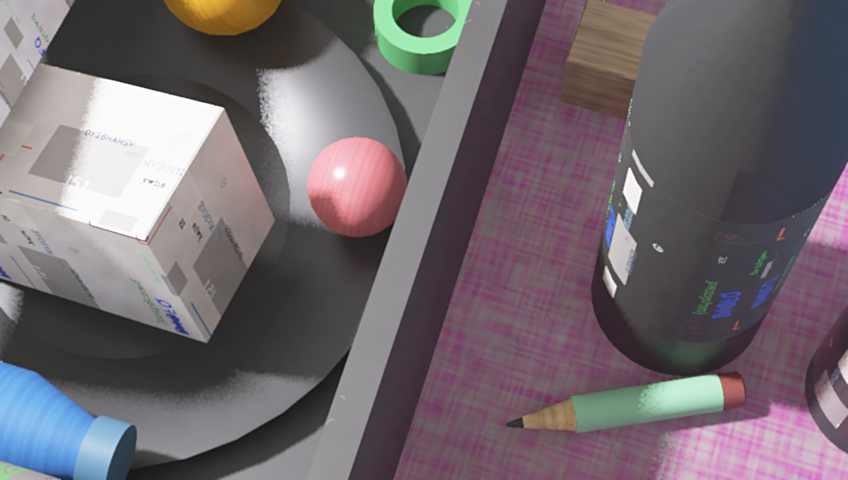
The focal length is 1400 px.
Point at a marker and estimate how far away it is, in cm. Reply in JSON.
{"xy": [641, 404], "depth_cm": 58.0}
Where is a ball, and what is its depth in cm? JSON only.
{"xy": [357, 187], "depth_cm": 57.9}
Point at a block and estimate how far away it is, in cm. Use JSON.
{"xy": [605, 58], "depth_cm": 62.7}
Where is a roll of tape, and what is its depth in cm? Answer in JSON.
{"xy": [413, 47], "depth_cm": 64.8}
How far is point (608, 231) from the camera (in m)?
0.549
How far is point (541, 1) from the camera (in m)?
0.663
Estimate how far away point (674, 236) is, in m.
0.489
